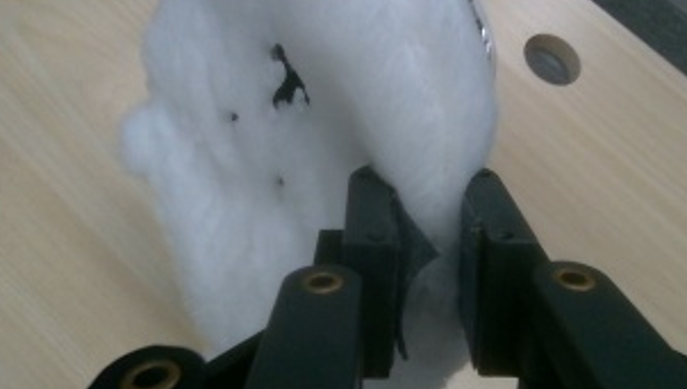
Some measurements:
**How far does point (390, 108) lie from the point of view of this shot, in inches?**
Approximately 3.5 inches.

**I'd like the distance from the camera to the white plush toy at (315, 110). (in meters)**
I'd estimate 0.107 meters.

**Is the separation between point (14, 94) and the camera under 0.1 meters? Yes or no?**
No.

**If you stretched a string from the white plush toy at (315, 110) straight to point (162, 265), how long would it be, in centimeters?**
The distance is about 21.4 centimeters.

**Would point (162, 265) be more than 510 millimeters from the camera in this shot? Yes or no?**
No.

